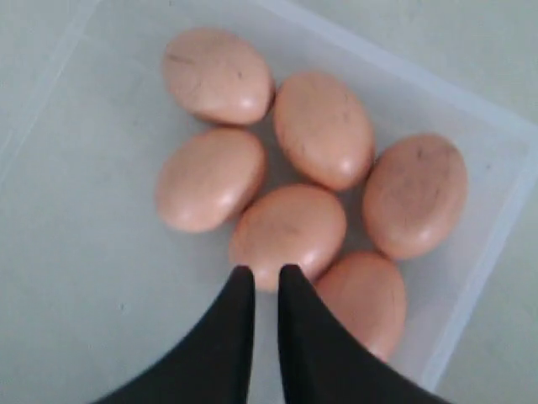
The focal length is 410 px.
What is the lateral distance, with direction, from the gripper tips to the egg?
1.0cm to the right
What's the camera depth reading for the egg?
17.5cm
